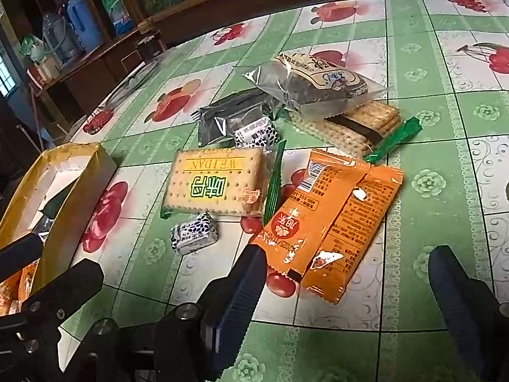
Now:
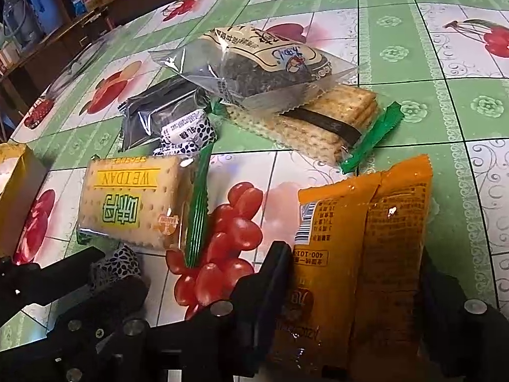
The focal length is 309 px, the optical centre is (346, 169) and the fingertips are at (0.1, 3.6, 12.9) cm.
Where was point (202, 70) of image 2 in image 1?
[273, 84]
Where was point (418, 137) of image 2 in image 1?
[432, 136]
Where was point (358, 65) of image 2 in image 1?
[387, 85]
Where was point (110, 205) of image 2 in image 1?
[199, 184]
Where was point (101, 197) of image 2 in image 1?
[190, 178]
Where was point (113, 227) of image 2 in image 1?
[201, 200]
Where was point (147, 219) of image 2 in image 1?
[233, 193]
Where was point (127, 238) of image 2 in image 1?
[213, 208]
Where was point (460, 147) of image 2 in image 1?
[463, 142]
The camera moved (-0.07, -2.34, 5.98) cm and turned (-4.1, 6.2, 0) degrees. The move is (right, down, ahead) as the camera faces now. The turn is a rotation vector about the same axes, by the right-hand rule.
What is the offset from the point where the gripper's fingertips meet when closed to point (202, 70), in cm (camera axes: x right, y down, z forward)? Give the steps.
In image 1: (273, 84)
Lens distortion: too large to triangulate
Estimated depth: about 14.7 cm
Right of the camera: about -7.7 cm
Down from the camera: about -5.3 cm
Offset = (right, down, depth) - fingertips = (-7.7, -5.3, 14.7) - (0.1, 3.6, 12.9) = (-7.8, -8.9, 1.8) cm
Between the fingers? no
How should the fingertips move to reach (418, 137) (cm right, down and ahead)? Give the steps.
In image 1: (432, 136)
Lens distortion: small
Without the rotation = (432, 136) rotated by (4.1, -6.2, 0) degrees = (398, 114)
Shift in y = 114 - 137 = -23 px
Pixels from centre = 114 - 169 = -55 px
Depth = (focal length * move down - pixels from centre * move ahead) / shift = (309 * (-2.34) - (-55) * 5.98) / (-23) = (-723.06 - (-328.9)) / (-23) = -394.16 / (-23) = 17.1 cm
Right of the camera = (x - centre x) * depth / focal length = (418 - 346) * 17.1 / 309 = 4.0 cm
Down from the camera = (y - centre y) * depth / focal length = (137 - 169) * 17.1 / 309 = -1.8 cm
Offset = (right, down, depth) - fingertips = (4.0, -1.8, 17.1) - (0.1, 3.6, 12.9) = (3.9, -5.4, 4.2) cm
Between the fingers? no
